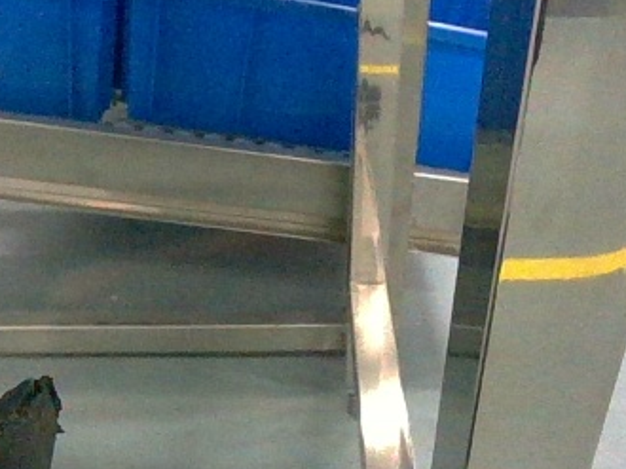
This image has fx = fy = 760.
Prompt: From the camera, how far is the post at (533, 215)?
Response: About 7.3 inches.

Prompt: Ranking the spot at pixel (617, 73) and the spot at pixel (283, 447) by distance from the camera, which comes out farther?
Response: The spot at pixel (283, 447).

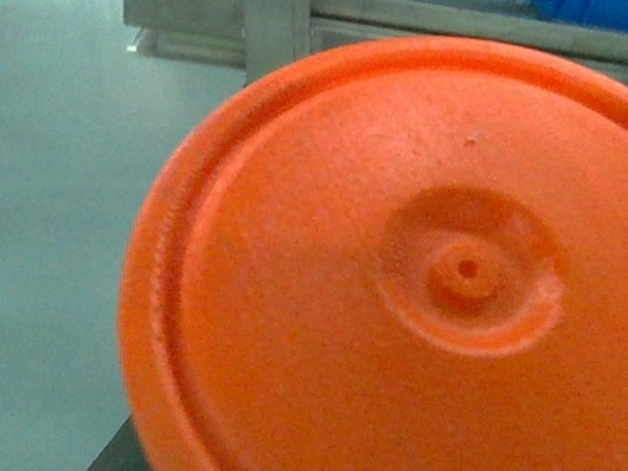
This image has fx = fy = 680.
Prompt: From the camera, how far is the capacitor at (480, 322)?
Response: About 2.7 inches.

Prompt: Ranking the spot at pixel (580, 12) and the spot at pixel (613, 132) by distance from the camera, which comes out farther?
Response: The spot at pixel (580, 12).

